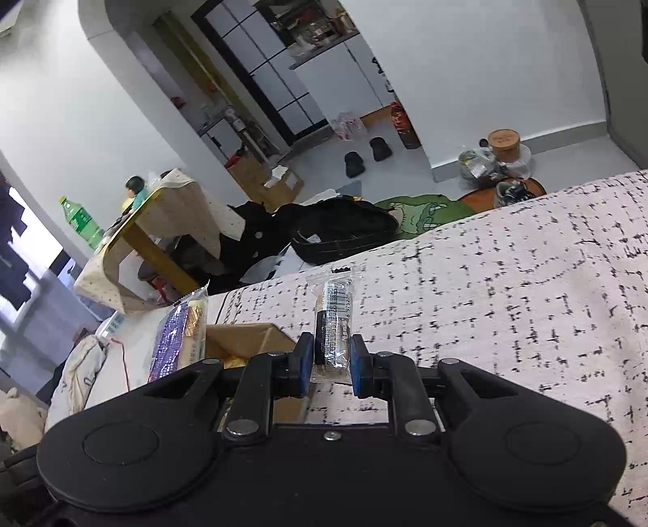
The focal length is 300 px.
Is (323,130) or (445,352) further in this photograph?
(323,130)

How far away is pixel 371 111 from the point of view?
2229 mm

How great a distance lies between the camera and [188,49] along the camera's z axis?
90.16 inches

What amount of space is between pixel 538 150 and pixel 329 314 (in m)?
1.346

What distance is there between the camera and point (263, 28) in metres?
2.180

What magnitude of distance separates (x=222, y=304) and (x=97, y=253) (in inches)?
20.85

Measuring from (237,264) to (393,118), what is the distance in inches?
45.30

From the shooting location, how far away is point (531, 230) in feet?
0.939

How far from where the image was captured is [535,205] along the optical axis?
303 mm

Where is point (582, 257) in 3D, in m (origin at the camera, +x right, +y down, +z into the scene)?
(0.240, -0.010, 0.216)

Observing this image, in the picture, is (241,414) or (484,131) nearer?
(241,414)

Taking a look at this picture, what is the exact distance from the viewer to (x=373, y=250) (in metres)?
0.438

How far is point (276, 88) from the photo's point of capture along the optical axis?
2.683 metres

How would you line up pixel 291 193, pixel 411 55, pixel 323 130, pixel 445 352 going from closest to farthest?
pixel 445 352 → pixel 411 55 → pixel 291 193 → pixel 323 130

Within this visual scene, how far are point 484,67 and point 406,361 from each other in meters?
1.237

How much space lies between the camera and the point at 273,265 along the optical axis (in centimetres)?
131.9

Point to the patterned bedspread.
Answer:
(506, 292)

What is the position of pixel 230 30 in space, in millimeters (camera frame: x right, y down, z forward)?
(-1023, -2381, 2213)
